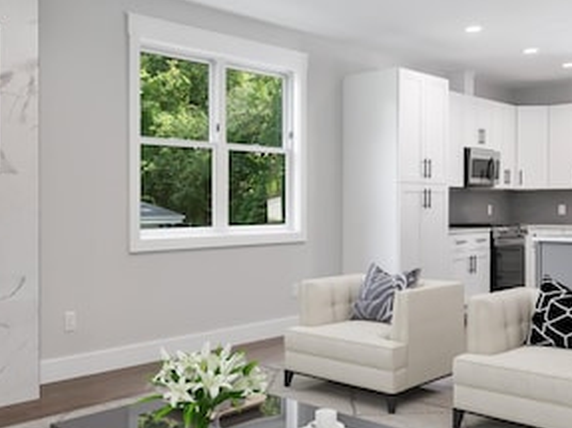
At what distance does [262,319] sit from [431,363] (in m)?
2.17

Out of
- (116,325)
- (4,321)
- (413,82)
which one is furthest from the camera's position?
(413,82)

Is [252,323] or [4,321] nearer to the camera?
[4,321]

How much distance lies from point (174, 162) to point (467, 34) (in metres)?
3.01

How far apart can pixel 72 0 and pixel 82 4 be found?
8cm

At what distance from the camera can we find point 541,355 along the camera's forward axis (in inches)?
149

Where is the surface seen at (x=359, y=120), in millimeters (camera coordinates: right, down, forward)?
(650, -855, 7109)

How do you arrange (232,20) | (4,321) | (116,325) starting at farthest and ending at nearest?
(232,20) > (116,325) > (4,321)

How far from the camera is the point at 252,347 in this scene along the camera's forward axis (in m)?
5.88

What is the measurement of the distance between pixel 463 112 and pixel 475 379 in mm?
5114

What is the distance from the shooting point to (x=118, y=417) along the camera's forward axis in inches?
112

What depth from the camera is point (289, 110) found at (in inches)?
262

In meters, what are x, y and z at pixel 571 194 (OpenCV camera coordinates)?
(3.37, -0.21, 9.59)

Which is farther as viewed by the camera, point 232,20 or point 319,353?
point 232,20

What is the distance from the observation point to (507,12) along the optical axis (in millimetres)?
6243

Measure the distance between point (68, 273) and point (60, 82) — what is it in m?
1.24

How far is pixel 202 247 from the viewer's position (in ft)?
18.5

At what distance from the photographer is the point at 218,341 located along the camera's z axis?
18.7 ft

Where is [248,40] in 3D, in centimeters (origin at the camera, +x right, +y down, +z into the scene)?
(-33, -140, 612)

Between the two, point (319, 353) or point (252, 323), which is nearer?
point (319, 353)

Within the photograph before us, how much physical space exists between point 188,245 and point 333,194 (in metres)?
2.02

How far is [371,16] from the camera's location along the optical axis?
246 inches

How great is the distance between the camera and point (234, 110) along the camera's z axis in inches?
242
